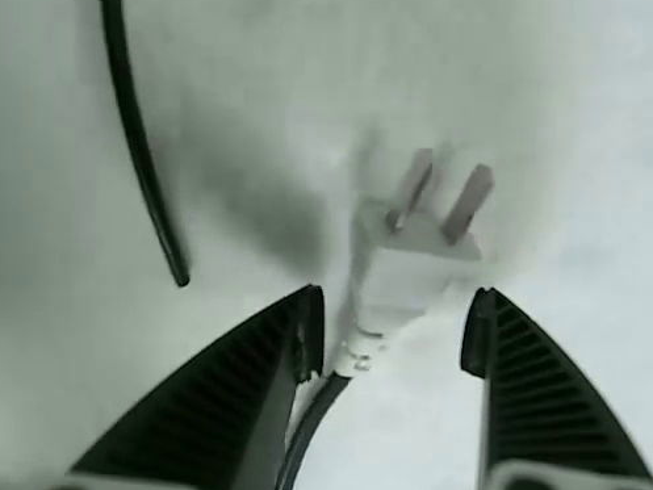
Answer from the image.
Query: Please tell me the depth of the spot at pixel (435, 107) as seen from the camera. Round it. Tell me briefly.
Result: The spot at pixel (435, 107) sits about 0.11 m away.
Query: Which of these is closer to the viewer: the spot at pixel (482, 105) or the spot at pixel (22, 445)? Tell me briefly.
Result: The spot at pixel (482, 105) is closer.
Query: In this picture, how far from the camera is the white two-prong plug at pixel (413, 256)? Round it. Tell me briefly.
Result: I'd say 0.11 m.
